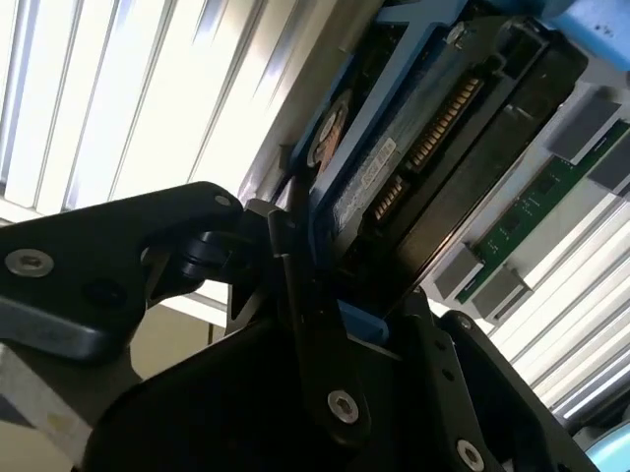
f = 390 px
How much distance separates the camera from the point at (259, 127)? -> approximately 22.5 cm
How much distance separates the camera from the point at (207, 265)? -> approximately 11.0 cm
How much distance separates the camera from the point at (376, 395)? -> approximately 8.3 cm
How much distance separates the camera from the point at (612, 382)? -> approximately 34.4 cm
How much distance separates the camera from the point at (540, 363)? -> approximately 33.0 cm
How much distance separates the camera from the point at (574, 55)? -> approximately 7.3 cm
